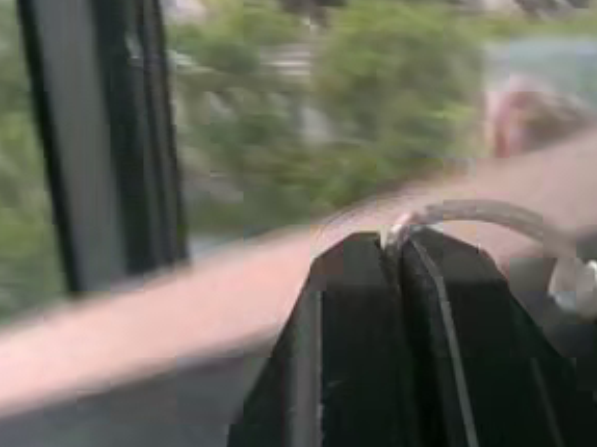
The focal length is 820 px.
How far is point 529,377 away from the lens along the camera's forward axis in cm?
7.0

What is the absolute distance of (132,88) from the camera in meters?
0.736

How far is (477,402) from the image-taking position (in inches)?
2.63

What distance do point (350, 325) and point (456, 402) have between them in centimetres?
1.3

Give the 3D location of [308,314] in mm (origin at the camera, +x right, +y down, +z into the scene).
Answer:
(1, 9, 79)

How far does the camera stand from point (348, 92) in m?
1.016

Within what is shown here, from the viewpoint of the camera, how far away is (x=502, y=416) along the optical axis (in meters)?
0.066

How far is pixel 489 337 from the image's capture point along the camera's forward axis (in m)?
0.074

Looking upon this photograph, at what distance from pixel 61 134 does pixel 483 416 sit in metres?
0.766

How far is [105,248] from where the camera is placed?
0.822 metres

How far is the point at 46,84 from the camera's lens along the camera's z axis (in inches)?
30.19

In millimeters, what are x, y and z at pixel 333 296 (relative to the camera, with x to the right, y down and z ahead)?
(4, 7, 81)

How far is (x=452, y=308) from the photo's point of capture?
0.253ft

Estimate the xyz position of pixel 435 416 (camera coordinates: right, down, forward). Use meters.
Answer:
(0.011, 0.016, 0.067)
